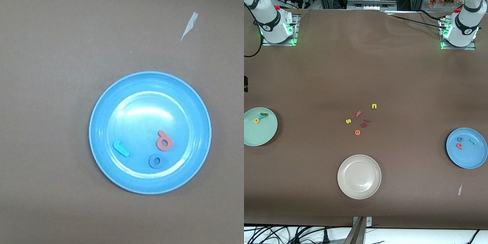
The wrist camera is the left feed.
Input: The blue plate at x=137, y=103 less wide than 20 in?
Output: yep
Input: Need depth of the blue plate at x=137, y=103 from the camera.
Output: 23.3 in
